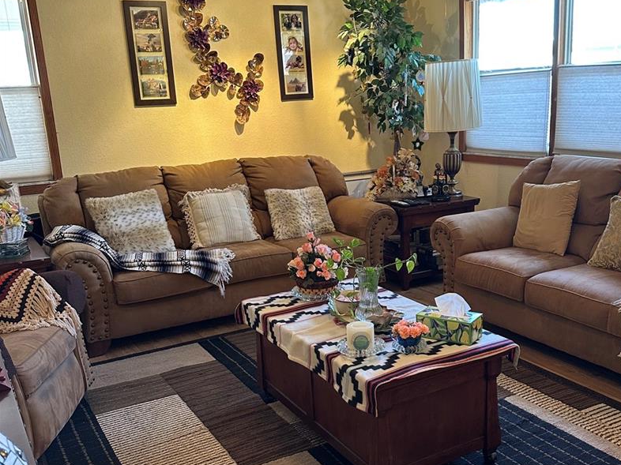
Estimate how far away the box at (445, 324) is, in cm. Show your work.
Endpoints: (416, 320), (482, 324)
True span ≈ 27.1 cm
Apparent span = √((482 − 416)² + (324 − 320)²) = 66 px
Focal length ≈ 660 px
Distance = focal length × true span / apparent span = 660 × 27.1 / 66 = 271.0 cm
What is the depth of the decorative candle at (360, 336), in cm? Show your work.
Endpoints: (359, 320), (359, 356)
True span ≈ 13.3 cm
Apparent span = 356 − 320 = 36 px
Distance = focal length × true span / apparent span = 660 × 13.3 / 36 = 243.8 cm
